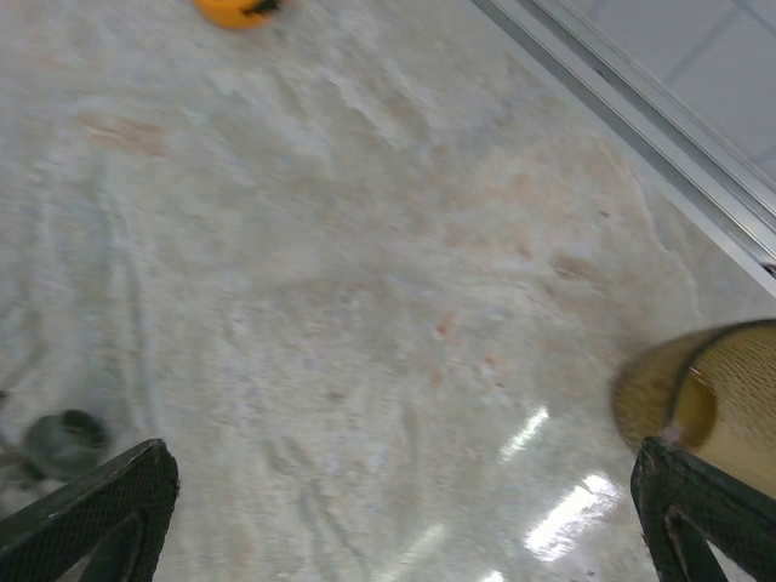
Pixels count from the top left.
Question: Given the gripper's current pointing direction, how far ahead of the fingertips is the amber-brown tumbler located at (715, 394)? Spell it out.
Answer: Eleven centimetres

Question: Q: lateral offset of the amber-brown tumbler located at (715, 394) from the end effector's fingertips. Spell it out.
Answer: Fifteen centimetres to the right

